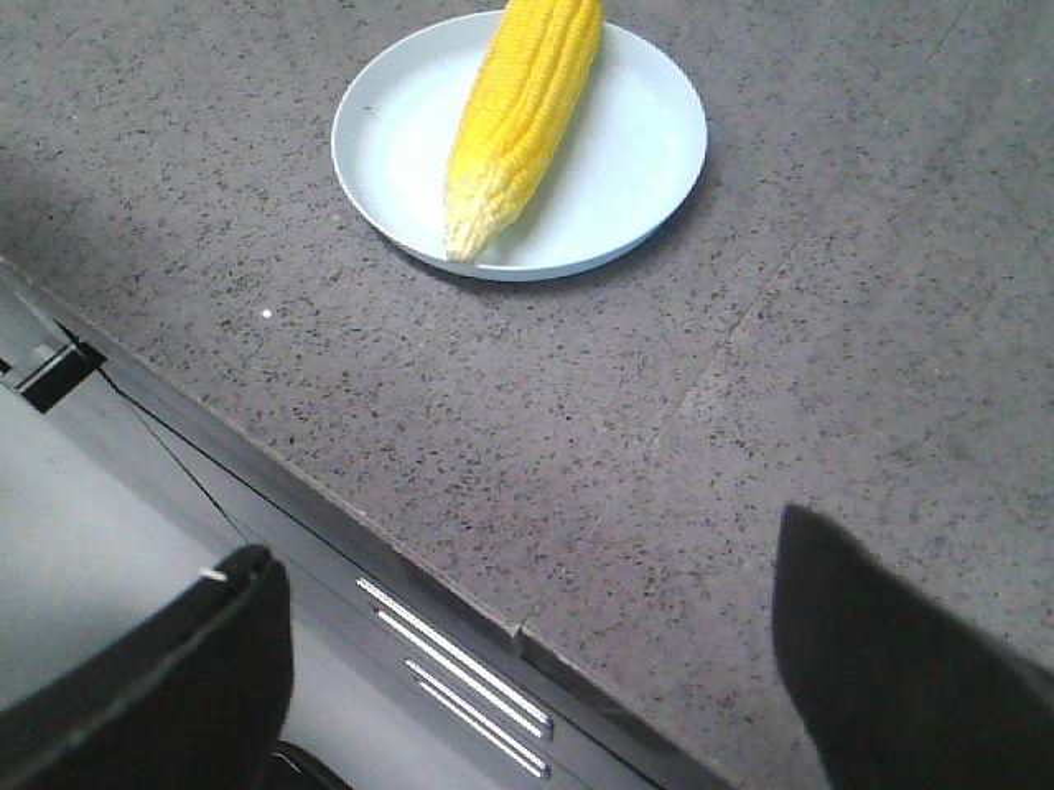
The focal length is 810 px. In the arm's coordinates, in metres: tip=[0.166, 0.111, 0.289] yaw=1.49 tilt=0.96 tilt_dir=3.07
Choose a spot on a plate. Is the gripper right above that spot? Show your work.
Plate: at (624, 163)
Going straight down, the gripper lands at: (555, 789)
Gap right in the picture ≈ 0.044 m
Gap up in the picture ≈ 0.282 m
Picture right, in the arm's axes = (cos(yaw), sin(yaw)) = (cos(1.49), sin(1.49)) = (0.081, 0.997)
Picture up, in the arm's axes = (-sin(yaw), cos(yaw)) = (-0.997, 0.081)
Move = gap right × picture right + gap up × picture up = 0.044 × (0.081, 0.997) + 0.282 × (-0.997, 0.081) = (-0.278, 0.067) m
New position = tip + move = (0.166, 0.111) + (-0.278, 0.067) = (-0.112, 0.178) m
Distance to move = √((-0.278)² + 0.067²) = 0.286 m
Lined up (within 0.02 m)? 0.286 ≥ 0.02, so no
